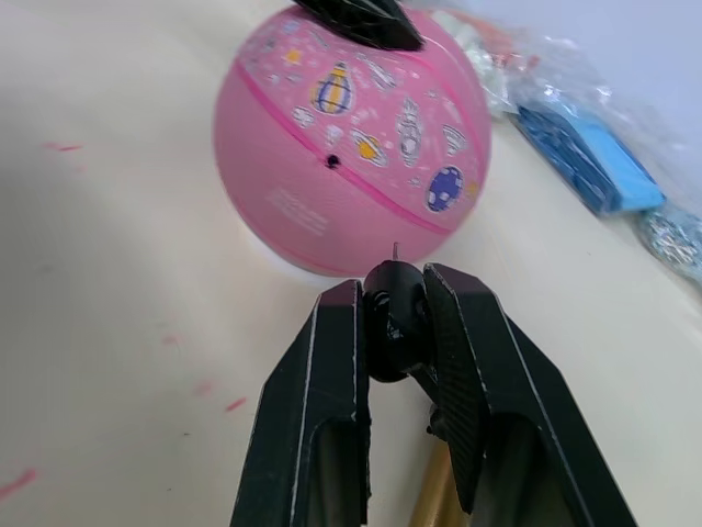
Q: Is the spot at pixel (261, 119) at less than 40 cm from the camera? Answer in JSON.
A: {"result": true}
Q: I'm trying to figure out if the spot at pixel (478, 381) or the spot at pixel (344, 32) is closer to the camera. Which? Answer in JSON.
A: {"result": "spot at pixel (478, 381)"}
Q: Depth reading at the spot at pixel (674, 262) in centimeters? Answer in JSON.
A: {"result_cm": 51.8}
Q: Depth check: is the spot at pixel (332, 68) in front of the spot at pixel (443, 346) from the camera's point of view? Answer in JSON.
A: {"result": false}
